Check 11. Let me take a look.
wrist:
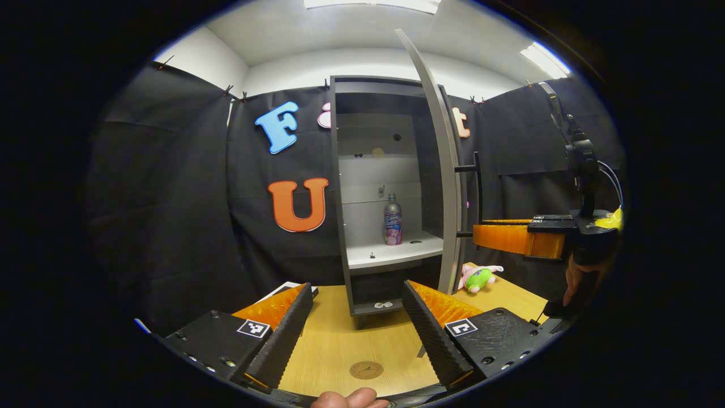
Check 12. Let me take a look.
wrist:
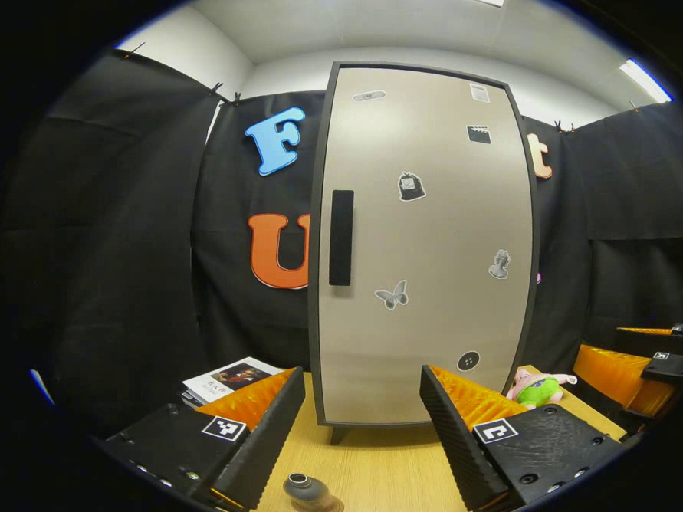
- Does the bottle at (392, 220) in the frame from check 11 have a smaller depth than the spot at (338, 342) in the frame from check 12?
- no
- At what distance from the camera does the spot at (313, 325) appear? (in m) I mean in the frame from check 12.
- 0.357 meters
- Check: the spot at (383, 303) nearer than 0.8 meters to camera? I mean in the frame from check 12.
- yes
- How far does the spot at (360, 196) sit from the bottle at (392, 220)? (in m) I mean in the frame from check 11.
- 0.186 meters
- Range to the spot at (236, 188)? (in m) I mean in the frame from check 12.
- 0.861 meters
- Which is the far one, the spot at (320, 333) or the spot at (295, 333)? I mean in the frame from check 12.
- the spot at (295, 333)
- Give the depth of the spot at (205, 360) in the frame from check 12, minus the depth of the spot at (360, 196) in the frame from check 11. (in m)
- 0.109 meters
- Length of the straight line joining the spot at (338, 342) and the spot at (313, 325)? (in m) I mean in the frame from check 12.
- 0.048 meters
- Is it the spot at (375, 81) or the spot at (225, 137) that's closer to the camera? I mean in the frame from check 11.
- the spot at (375, 81)
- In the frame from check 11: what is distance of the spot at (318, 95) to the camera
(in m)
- 0.880 meters
